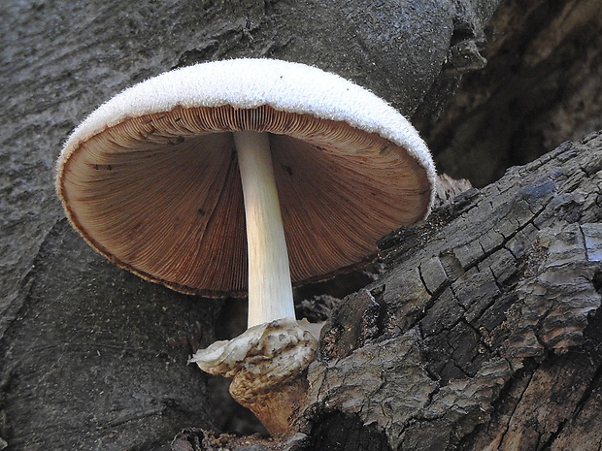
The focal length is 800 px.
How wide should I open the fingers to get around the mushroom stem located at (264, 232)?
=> Around 1.4 centimetres
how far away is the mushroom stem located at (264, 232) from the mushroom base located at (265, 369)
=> Around 5.7 centimetres
